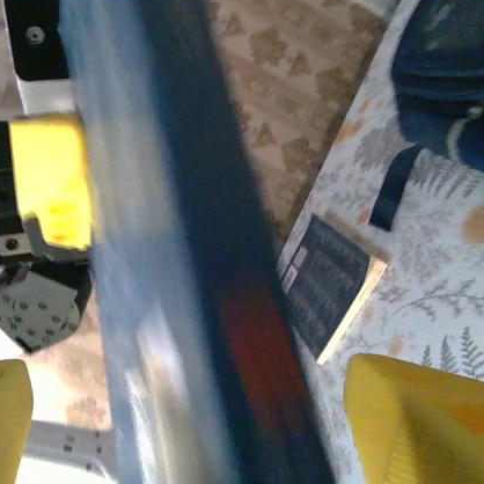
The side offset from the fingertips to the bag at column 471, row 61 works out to 22.9 centimetres to the right.
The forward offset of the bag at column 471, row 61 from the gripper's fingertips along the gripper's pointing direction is 29.6 centimetres.
